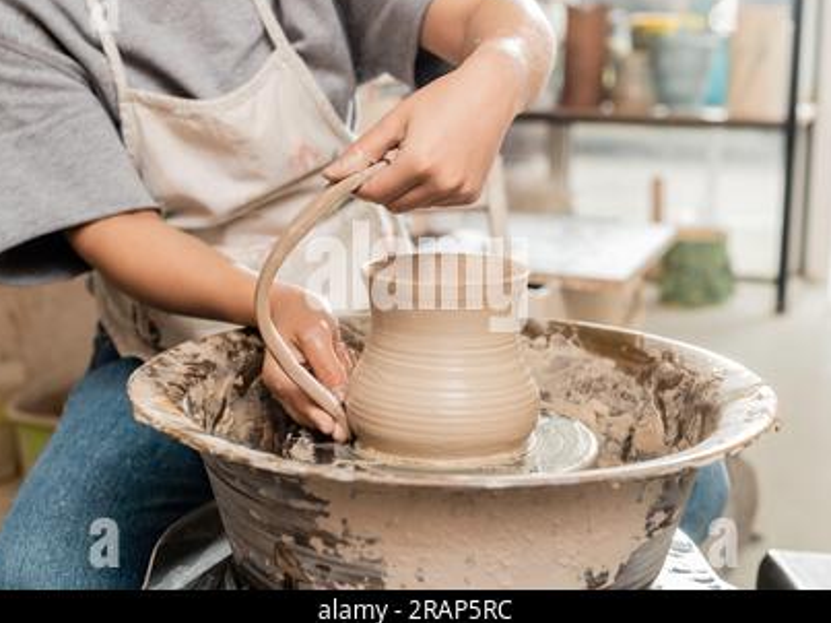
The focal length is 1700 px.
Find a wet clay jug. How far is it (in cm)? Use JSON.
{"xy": [425, 353], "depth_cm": 125.9}
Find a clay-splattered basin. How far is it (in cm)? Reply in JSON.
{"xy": [464, 510], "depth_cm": 110.2}
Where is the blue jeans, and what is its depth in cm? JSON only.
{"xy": [135, 492], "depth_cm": 145.5}
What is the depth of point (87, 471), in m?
1.45
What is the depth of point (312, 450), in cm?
134.7
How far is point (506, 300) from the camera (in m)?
1.26
